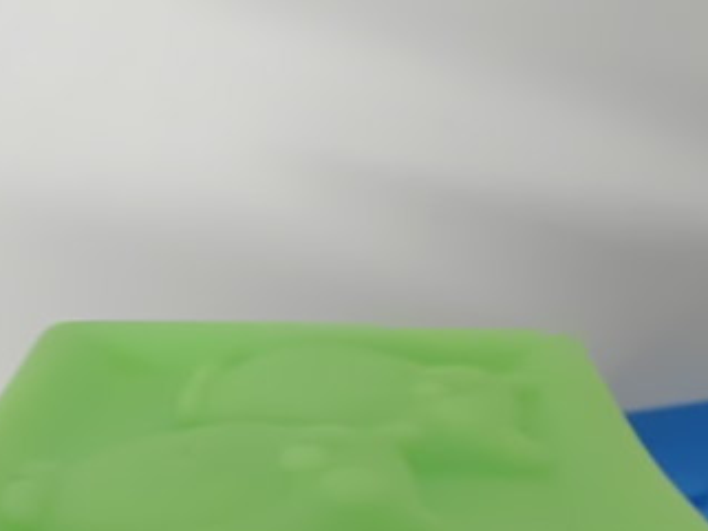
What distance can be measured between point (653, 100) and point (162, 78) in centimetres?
9.9

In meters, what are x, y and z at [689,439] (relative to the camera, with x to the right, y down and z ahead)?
(0.069, 0.036, 0.231)

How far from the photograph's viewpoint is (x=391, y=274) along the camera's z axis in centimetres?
23.7

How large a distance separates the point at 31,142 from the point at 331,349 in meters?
0.146

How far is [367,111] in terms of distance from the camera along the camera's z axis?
230 mm

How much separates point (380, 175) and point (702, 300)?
0.074 metres

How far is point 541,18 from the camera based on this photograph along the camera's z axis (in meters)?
0.226

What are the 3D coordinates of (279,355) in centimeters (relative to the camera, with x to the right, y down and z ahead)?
(-0.7, 0.8, 10.0)

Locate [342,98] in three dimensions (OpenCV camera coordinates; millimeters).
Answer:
(-2, -34, 229)

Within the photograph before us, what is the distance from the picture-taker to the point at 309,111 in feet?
0.753

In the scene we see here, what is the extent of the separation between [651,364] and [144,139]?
0.387ft

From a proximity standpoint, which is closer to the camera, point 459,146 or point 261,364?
point 261,364

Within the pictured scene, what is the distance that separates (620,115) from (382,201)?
0.167 ft

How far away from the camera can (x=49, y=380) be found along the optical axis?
95 millimetres

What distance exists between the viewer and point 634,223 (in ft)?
0.774

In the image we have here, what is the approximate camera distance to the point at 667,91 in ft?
0.755

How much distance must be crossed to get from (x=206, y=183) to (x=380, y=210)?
1.44 inches

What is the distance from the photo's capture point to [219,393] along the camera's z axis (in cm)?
9.3

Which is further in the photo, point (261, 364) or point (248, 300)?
point (248, 300)

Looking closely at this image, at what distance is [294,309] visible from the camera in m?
0.238
